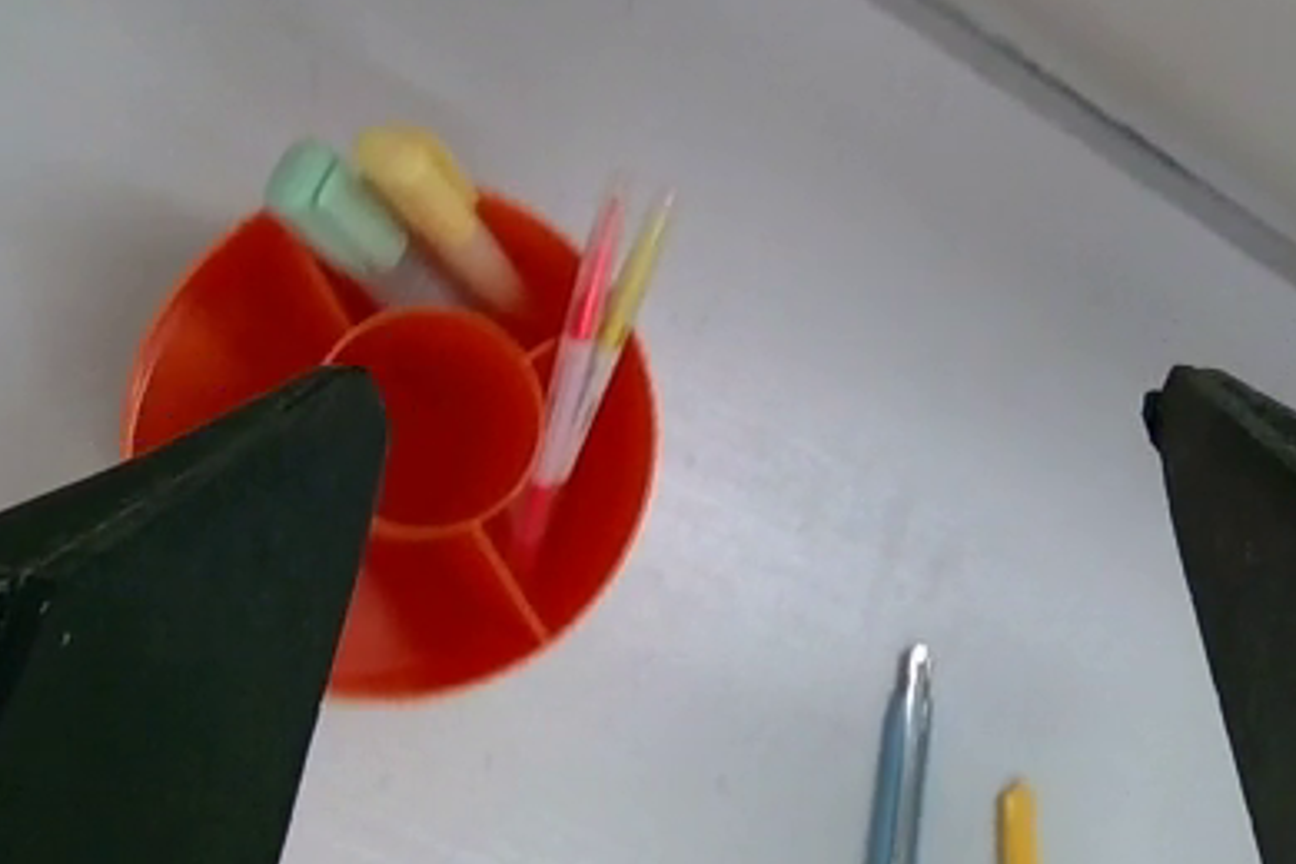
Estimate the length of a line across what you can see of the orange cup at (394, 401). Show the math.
Real size ≈ 14.8 cm
Edge pixels: (241, 224), (579, 616)
Apparent size = √((579 − 241)² + (616 − 224)²) = 518 px
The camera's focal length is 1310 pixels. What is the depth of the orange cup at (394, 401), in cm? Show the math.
Distance = focal length × real size ÷ apparent size = 1310 × 14.8 ÷ 518 = 37.4 cm
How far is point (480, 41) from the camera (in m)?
0.503
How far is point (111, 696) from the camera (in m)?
0.094
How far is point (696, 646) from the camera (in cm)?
48.8
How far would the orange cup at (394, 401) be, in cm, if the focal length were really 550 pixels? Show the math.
Distance = focal length × real size ÷ apparent size = 550 × 14.8 ÷ 518 = 15.7 cm
